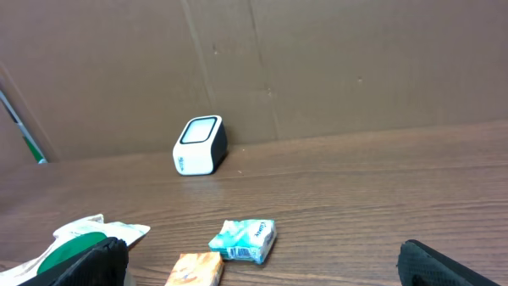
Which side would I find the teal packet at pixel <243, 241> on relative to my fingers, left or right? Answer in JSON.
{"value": "left"}
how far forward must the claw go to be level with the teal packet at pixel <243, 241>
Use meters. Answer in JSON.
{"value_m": 0.179}
